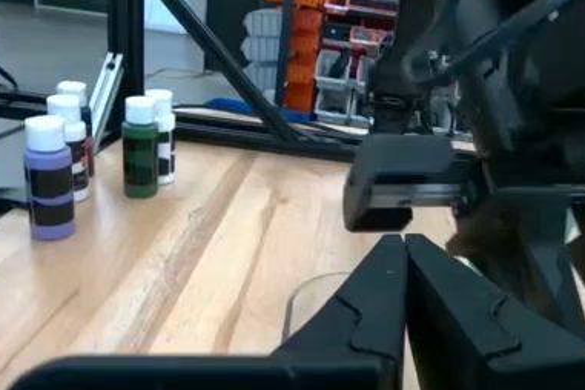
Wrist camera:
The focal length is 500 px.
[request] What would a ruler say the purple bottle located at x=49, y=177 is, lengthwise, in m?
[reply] 0.102 metres
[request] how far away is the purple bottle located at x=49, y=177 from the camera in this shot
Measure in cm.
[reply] 38.8 centimetres
